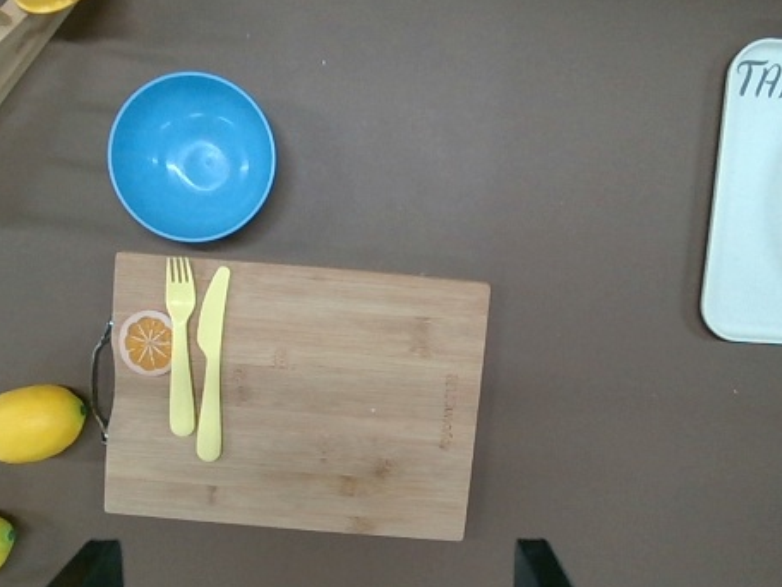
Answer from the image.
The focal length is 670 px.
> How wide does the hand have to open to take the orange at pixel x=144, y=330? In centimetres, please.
Approximately 4.6 cm
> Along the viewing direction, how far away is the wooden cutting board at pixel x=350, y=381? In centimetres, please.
Approximately 59.3 cm
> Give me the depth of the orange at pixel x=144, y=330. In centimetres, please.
Approximately 58.3 cm
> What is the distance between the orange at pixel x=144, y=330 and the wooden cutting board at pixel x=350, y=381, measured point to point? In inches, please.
Approximately 7.3 in
